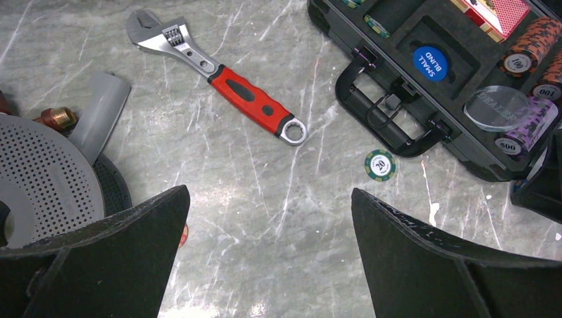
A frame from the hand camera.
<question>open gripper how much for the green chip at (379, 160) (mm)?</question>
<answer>about 39 millimeters</answer>
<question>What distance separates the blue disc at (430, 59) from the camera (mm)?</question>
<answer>about 352 millimeters</answer>
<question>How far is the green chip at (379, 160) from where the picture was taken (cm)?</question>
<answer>about 35.8 centimeters</answer>
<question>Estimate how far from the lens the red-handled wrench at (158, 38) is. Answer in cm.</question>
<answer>about 33.7 centimeters</answer>
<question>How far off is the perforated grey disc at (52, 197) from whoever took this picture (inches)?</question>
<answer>about 9.7 inches</answer>
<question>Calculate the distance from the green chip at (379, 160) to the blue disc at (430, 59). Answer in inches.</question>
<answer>about 5.5 inches</answer>
